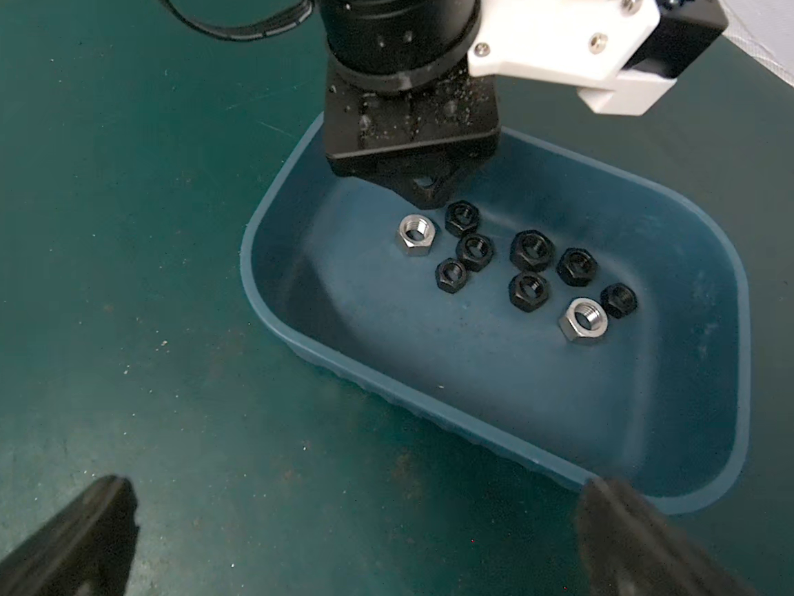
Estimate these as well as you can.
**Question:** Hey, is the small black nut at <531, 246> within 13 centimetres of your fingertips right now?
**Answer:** no

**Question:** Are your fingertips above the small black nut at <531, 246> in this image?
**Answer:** No.

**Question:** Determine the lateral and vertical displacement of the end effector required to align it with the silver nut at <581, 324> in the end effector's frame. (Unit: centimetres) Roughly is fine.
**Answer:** Move the gripper 15 centimetres to the right and 9 centimetres down.

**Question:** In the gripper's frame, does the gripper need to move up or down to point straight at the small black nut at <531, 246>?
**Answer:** Move down.

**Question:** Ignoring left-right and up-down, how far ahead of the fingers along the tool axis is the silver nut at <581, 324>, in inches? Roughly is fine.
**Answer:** 7 inches forward.

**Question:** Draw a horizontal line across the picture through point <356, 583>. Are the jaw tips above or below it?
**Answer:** The jaw tips appear above point <356, 583> in the picture.

